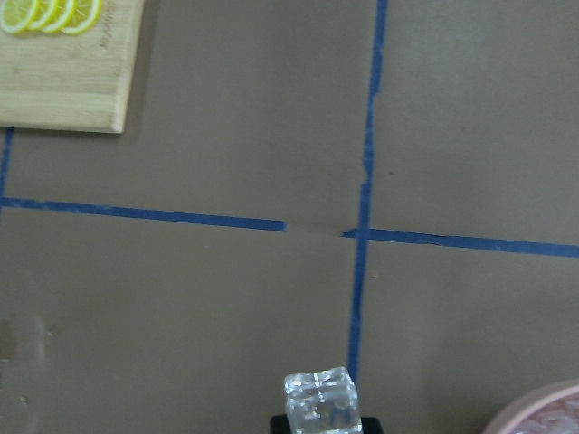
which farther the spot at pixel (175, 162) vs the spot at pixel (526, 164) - The spot at pixel (175, 162)
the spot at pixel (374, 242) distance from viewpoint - 0.37m
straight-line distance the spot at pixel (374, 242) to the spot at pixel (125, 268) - 0.24m
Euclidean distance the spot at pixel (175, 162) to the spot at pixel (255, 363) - 0.21m
